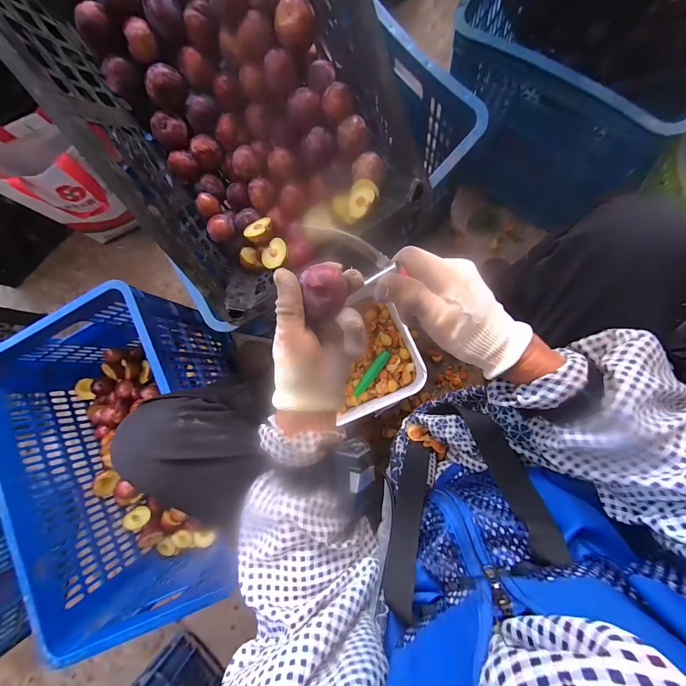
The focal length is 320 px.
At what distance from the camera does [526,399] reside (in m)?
0.26

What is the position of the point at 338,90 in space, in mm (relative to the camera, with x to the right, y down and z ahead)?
(-6, -372, 466)

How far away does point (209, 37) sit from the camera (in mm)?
487

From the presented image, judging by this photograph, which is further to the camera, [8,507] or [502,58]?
[8,507]

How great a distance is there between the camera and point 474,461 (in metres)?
0.38

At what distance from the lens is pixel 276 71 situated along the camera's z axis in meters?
0.47

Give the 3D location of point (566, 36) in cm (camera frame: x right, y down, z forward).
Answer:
(33.9, -46.4, 47.9)

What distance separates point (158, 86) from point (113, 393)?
0.63m

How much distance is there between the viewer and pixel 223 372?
0.74 meters

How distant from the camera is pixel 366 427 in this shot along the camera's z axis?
1.804 feet

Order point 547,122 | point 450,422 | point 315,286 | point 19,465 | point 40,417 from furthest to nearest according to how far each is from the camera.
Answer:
point 40,417, point 19,465, point 547,122, point 450,422, point 315,286

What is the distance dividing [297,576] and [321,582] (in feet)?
0.08

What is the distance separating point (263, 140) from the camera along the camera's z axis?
567 millimetres

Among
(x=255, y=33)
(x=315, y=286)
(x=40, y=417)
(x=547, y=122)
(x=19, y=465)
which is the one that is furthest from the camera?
(x=40, y=417)

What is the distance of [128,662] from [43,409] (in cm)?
68.9

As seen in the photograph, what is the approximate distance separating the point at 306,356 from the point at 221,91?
19.98 inches

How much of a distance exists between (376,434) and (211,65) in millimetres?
665

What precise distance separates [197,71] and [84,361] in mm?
657

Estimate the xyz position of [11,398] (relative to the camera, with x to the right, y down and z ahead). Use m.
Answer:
(-0.643, 0.108, 0.612)

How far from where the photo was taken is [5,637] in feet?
2.37

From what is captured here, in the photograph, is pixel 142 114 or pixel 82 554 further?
pixel 82 554

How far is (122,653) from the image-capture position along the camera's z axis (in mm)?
818

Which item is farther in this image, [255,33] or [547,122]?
[547,122]
